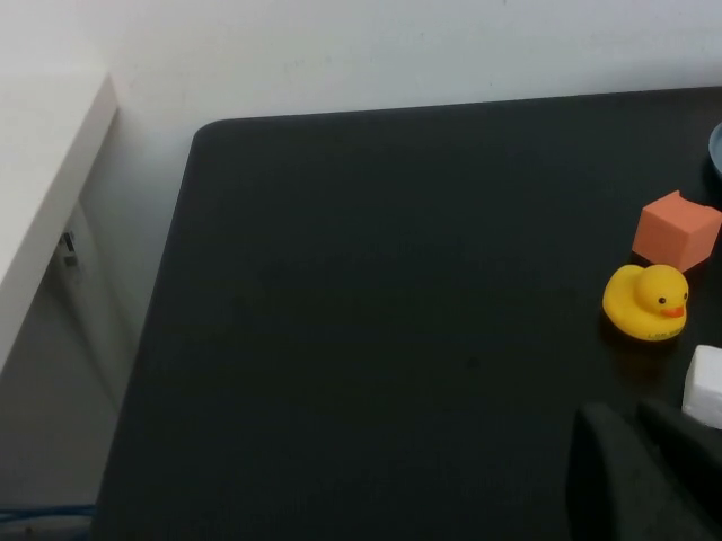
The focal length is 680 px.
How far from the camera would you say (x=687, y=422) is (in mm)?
104

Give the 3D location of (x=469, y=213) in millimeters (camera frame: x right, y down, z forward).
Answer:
(87, -52, 564)

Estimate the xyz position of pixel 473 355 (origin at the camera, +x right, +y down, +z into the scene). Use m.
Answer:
(0.070, 0.050, 0.438)

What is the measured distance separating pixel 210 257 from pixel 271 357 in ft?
0.408

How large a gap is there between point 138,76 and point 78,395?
16.21 inches

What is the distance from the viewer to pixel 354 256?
0.524m

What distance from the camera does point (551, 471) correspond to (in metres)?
0.370

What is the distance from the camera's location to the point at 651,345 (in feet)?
1.444

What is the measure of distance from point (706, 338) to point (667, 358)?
35 mm

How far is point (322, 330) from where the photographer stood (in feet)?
1.511

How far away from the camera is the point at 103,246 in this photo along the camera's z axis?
798mm

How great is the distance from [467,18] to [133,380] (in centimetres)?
46.5

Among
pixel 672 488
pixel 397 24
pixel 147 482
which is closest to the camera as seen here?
pixel 672 488

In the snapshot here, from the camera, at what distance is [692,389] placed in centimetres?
38.4

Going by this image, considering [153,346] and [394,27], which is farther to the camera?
[394,27]

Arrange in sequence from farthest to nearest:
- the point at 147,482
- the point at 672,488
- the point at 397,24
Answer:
1. the point at 397,24
2. the point at 147,482
3. the point at 672,488

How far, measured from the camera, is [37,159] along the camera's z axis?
0.561 metres

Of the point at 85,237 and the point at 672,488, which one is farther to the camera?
the point at 85,237

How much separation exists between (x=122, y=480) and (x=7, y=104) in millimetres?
430

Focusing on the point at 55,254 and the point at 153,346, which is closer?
the point at 153,346

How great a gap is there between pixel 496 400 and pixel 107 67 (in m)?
0.503

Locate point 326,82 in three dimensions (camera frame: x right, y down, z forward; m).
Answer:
(-0.038, -0.198, 0.699)

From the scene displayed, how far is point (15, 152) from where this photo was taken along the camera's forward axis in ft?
1.879
